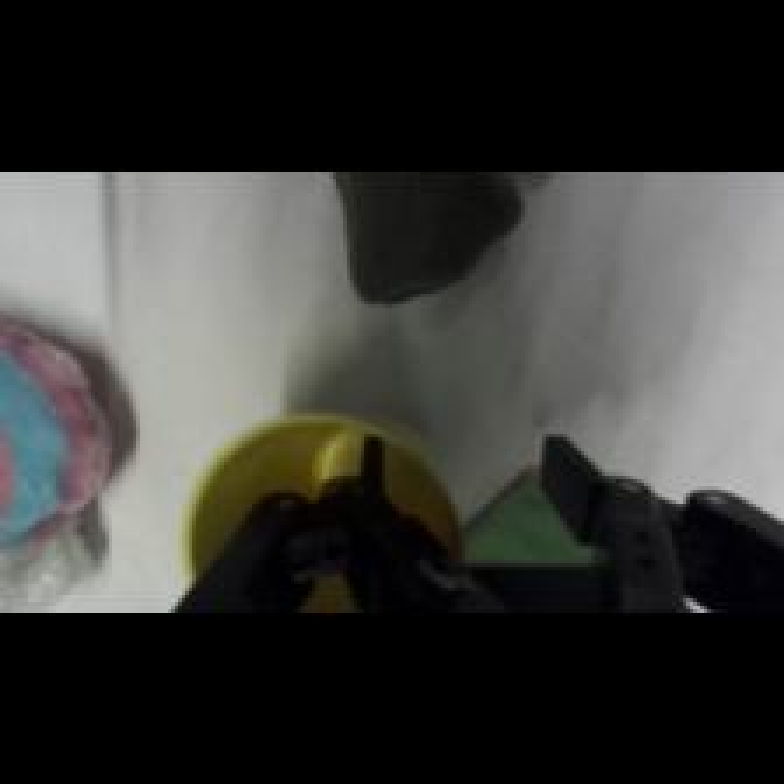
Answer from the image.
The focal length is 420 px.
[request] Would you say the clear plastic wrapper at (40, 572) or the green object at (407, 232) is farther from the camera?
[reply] The clear plastic wrapper
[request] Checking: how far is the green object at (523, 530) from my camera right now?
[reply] Around 18.3 centimetres
